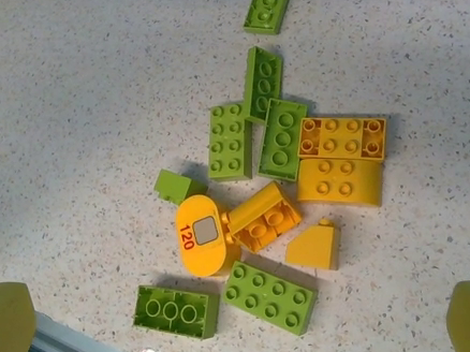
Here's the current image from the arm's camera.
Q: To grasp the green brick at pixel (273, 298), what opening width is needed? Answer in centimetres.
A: 3.0 cm
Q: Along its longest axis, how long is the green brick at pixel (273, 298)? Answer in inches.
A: 2.5 in
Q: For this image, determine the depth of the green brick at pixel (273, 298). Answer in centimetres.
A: 30.1 cm
